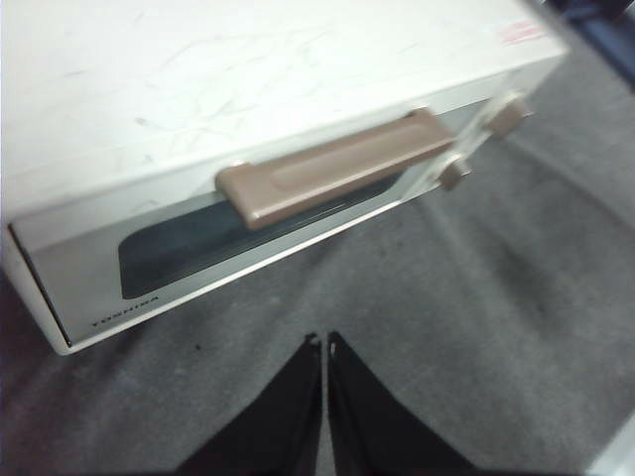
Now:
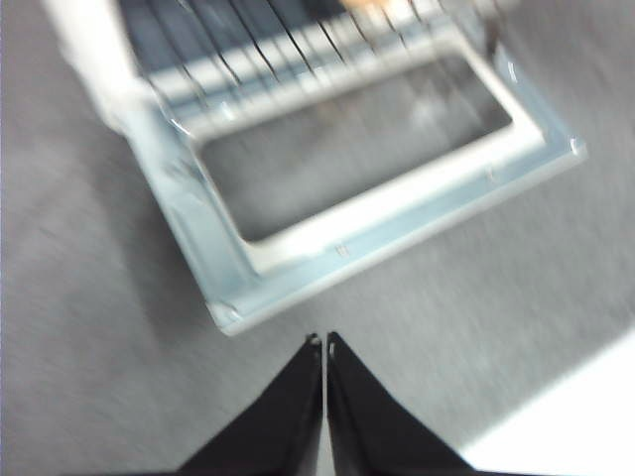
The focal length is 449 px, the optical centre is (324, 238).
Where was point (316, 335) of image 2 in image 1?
on the gripper
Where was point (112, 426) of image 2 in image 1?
out of view
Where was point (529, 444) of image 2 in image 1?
out of view
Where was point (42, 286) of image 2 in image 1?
out of view
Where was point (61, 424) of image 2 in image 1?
out of view
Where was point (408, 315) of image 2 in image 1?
out of view
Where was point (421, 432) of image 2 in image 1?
on the gripper
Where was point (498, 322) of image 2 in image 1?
out of view
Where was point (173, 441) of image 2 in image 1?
out of view
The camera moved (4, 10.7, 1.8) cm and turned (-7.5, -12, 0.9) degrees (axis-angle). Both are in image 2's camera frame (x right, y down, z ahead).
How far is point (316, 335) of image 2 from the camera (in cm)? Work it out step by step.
Match in image 1: it moves with the camera, so can't triangulate
Depth by eye ~ 28.6 cm
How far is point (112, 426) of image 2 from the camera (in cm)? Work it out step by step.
Match in image 1: out of view, so can't triangulate
Depth by eye ~ 26.3 cm
